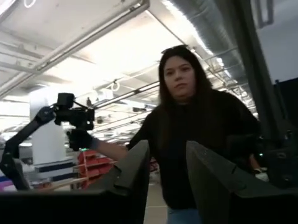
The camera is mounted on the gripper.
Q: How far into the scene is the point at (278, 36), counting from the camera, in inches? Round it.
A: about 120 in
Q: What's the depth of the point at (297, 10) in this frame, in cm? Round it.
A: about 293 cm
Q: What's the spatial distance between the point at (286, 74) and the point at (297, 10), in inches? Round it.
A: about 37 in
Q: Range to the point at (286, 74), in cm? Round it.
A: about 298 cm
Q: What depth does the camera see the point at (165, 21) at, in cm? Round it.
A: about 315 cm
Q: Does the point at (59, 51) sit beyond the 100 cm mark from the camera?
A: yes
